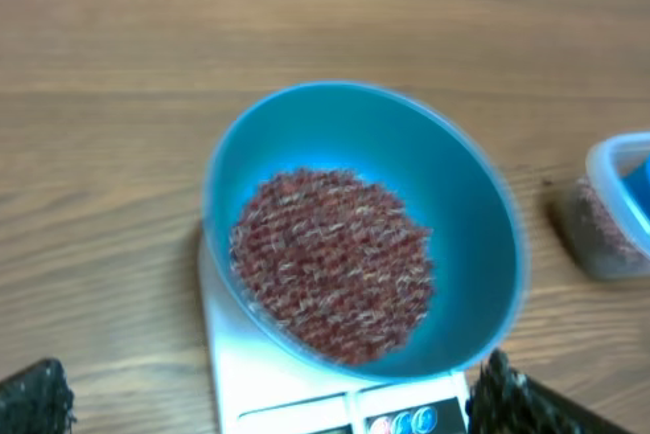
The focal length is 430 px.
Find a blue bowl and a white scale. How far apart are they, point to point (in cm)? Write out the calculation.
Blue bowl: at (329, 125), depth ≈ 26.2 cm
White scale: at (309, 418), depth ≈ 24.2 cm
Difference in the image plane ≈ 17.1 cm
Depth difference = 26.2 − 24.2 = 2.0 cm
Distance = √(difference in the image plane² + depth difference²) = √(17.1² + 2.0²) = 17.2 cm
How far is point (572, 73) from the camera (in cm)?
49.3
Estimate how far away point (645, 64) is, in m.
0.537
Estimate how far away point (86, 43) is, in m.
0.358
